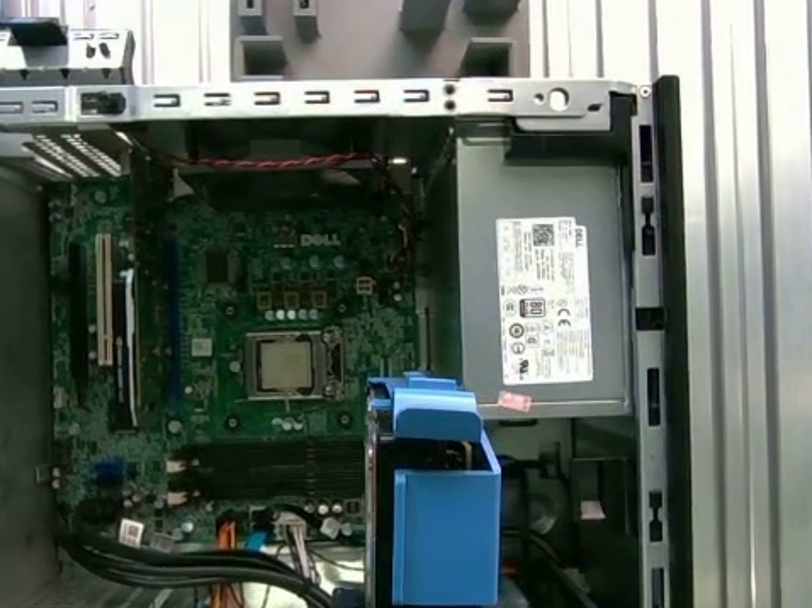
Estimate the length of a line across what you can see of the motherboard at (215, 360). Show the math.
Physical span ≈ 24.2 cm
Edge pixels: (53, 362), (417, 358)
Span in pixels = √((417 - 53)² + (362 - 358)²) = 364 px
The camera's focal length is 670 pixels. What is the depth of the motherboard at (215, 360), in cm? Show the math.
Distance from the camera = focal length × physical span / span in pixels = 670 × 24.2 / 364 = 44.5 cm
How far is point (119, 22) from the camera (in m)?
0.462
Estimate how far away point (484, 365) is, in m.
0.313
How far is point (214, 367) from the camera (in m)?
0.448
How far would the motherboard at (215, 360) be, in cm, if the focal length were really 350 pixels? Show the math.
Distance from the camera = focal length × physical span / span in pixels = 350 × 24.2 / 364 = 23.3 cm
